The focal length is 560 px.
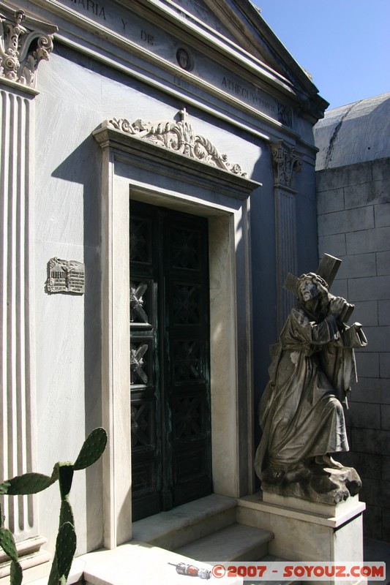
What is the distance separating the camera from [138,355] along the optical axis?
17.2 feet

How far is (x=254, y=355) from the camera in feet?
20.6

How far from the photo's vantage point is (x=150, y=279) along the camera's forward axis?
17.8 ft

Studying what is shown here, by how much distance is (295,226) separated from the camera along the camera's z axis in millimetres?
7227

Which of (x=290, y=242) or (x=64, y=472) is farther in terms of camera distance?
(x=290, y=242)

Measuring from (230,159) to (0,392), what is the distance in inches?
143

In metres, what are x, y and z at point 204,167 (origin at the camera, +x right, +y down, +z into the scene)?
(0.09, -1.22, 5.54)

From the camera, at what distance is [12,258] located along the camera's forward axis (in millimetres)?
3932

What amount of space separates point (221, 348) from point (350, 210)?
2.84 meters

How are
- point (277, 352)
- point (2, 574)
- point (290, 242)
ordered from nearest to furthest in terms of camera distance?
point (2, 574)
point (277, 352)
point (290, 242)

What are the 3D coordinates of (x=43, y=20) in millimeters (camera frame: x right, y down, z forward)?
(-1146, -2063, 4273)

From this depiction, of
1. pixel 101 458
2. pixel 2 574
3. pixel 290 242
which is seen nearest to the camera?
pixel 2 574

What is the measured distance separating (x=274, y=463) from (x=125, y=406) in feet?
5.70

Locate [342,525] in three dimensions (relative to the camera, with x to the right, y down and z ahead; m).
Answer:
(1.33, 2.10, 5.09)

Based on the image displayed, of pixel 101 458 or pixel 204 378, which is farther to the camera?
pixel 204 378

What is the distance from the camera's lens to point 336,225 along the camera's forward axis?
7.58 meters

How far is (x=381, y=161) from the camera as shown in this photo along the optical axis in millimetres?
7211

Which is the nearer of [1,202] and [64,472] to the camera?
[64,472]

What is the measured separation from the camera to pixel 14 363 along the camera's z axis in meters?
3.90

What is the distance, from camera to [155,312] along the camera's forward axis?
545 cm

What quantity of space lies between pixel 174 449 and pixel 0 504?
2.95 metres

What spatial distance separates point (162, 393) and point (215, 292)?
1.29m

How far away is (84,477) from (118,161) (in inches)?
102
